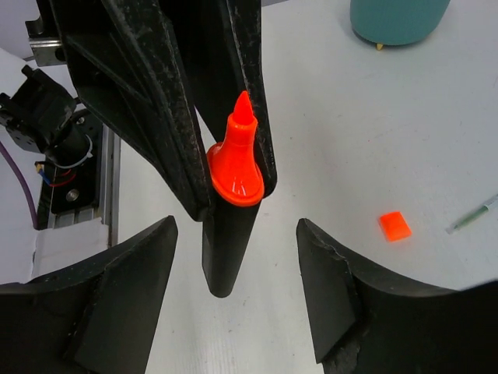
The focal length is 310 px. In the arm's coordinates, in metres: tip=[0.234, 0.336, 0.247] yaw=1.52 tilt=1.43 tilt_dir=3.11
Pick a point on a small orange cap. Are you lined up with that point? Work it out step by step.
Small orange cap: pixel (236, 174)
Where the gripper would land if lowered vertically: (236, 225)
Gap right in the image ≈ 0.010 m
Gap up in the image ≈ -0.013 m, ignoring height (the point only appears above the landing spot because of the viewpoint)
Image right, in the arm's axes = (cos(yaw), sin(yaw)) = (cos(1.52), sin(1.52)) = (0.051, 0.999)
Image up, in the arm's axes = (-sin(yaw), cos(yaw)) = (-0.999, 0.051)
Move = gap right · image right + gap up · image up = 0.010 · (0.051, 0.999) + (-0.013) · (-0.999, 0.051) = (0.013, 0.009) m
Goal = tip + move = (0.234, 0.336) + (0.013, 0.009) = (0.247, 0.345) m
Length of the move = √(0.013² + 0.009²) = 0.016 m
Lined up (within 0.02 m)? 0.016 < 0.02, so yes
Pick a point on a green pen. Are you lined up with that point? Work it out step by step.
Green pen: pixel (471, 218)
Where the gripper would land if lowered vertically: (236, 225)
Gap right in the image ≈ 0.242 m
Gap up in the image ≈ 0.096 m
Image right, in the arm's axes = (cos(yaw), sin(yaw)) = (cos(1.52), sin(1.52)) = (0.051, 0.999)
Image up, in the arm's axes = (-sin(yaw), cos(yaw)) = (-0.999, 0.051)
Move = gap right · image right + gap up · image up = 0.242 · (0.051, 0.999) + 0.096 · (-0.999, 0.051) = (-0.084, 0.247) m
Goal = tip + move = (0.234, 0.336) + (-0.084, 0.247) = (0.150, 0.583) m
Length of the move = √((-0.084)² + 0.247²) = 0.261 m
Lined up (within 0.02 m)? 0.261 ≥ 0.02, so no
